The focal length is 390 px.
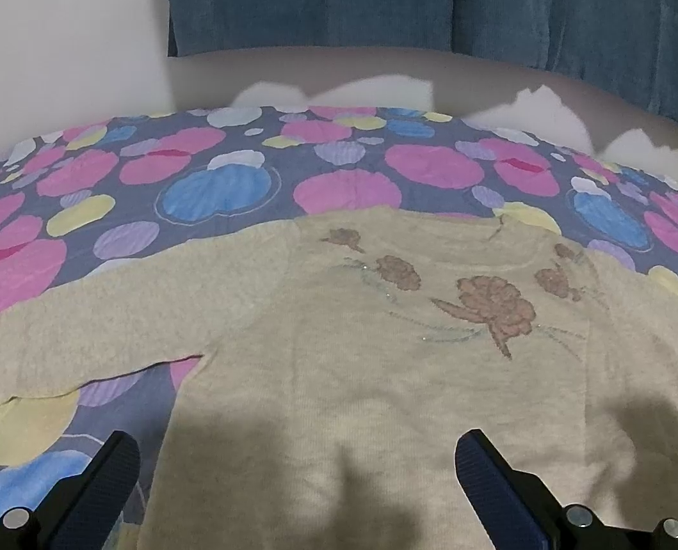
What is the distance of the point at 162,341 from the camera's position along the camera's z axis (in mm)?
272

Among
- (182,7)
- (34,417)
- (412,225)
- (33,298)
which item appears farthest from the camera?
(182,7)

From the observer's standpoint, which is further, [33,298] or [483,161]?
[483,161]

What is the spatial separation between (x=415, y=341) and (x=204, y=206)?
0.301 m

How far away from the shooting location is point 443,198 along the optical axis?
489mm

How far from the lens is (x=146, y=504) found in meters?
0.170

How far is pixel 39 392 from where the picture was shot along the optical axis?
221 millimetres

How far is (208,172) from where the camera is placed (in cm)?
52.4

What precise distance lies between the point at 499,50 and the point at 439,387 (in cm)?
67.9

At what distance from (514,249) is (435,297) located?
0.142 metres

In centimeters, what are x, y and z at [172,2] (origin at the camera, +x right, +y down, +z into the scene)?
(-27.4, -50.4, 53.6)

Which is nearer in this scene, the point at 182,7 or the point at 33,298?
the point at 33,298

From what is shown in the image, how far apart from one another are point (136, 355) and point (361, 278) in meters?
0.196

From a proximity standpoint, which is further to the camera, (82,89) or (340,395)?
(82,89)

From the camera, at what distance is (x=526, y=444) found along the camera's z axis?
209 millimetres

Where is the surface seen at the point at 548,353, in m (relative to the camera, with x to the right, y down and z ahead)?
(0.168, 0.057, 0.276)

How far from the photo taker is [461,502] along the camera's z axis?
175 mm

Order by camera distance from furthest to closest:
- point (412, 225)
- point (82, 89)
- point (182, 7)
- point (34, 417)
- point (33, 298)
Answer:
point (82, 89), point (182, 7), point (412, 225), point (33, 298), point (34, 417)

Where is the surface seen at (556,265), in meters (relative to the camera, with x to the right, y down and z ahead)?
(0.236, -0.017, 0.382)

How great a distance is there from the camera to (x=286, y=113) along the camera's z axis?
735mm

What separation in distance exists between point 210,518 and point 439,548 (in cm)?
11.9

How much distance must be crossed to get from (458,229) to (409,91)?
0.507m

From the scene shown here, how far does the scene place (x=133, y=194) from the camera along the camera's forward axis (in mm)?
481
